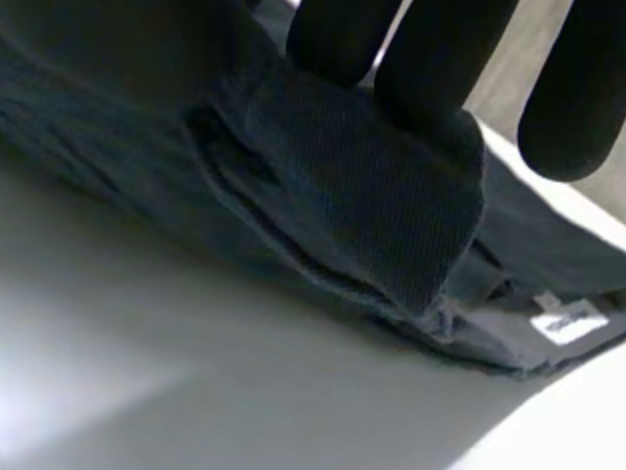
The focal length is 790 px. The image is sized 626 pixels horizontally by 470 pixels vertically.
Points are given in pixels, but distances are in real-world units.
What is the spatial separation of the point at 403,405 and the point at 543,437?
69 millimetres

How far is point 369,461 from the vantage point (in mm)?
261

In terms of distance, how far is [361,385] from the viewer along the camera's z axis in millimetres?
281

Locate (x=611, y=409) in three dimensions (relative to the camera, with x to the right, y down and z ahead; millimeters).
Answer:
(131, 76, 354)

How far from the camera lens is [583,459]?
1.053 ft

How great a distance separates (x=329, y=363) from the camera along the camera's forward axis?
28.1 centimetres

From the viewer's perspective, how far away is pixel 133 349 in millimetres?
246

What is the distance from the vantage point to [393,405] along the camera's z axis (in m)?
0.283

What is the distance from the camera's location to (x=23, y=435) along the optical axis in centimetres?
20.7

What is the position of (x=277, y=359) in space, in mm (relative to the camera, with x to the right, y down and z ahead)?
(-12, 41, 270)

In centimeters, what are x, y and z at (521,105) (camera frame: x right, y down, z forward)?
(17.4, -10.9, 65.0)

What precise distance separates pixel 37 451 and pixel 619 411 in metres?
0.256

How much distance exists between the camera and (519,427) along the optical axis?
1.031 ft

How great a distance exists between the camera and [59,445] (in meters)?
0.210
